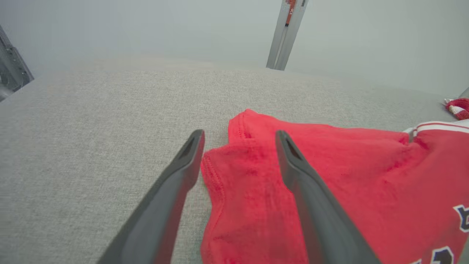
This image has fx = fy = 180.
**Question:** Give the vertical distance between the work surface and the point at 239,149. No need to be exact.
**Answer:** about 1 inch

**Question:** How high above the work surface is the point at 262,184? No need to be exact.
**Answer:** about 1 inch

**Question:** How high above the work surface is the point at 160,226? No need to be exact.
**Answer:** about 4 inches

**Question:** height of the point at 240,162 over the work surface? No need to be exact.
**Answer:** about 1 inch

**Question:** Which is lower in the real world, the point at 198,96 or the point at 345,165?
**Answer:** the point at 198,96

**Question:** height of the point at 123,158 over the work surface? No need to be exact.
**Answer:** about 0 inches

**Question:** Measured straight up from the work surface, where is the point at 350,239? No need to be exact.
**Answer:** about 4 inches

